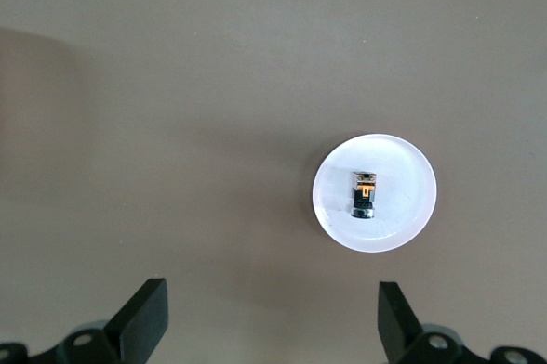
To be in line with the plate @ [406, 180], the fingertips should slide 17.5 centimeters to the right.
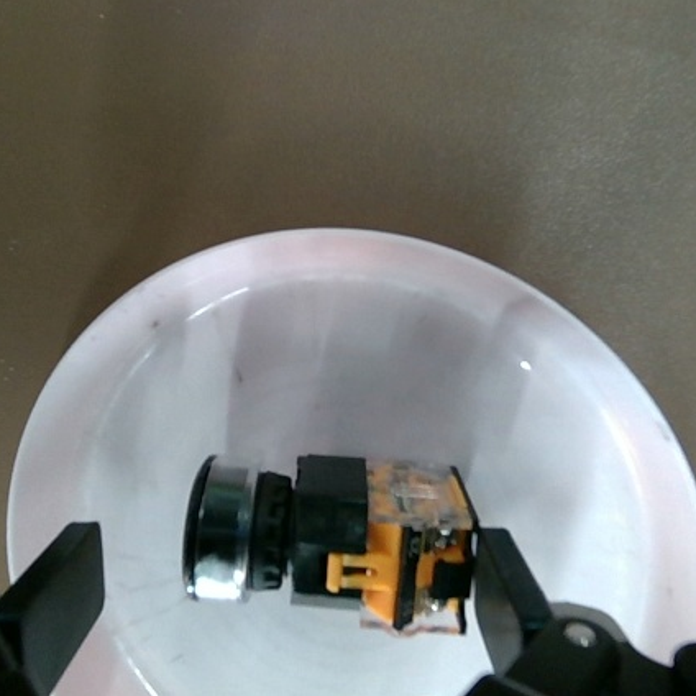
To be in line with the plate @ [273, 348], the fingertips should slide 0.7 centimeters to the left.
